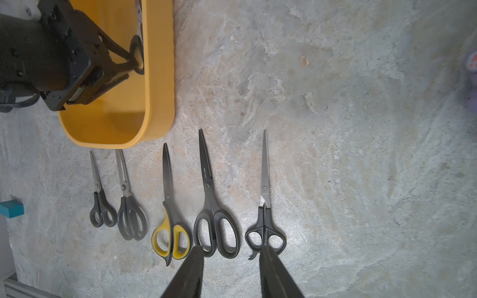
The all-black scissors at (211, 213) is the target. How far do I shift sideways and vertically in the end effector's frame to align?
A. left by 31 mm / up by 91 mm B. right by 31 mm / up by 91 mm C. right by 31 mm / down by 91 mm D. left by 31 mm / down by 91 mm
D.
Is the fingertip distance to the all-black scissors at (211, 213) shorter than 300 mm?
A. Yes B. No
A.
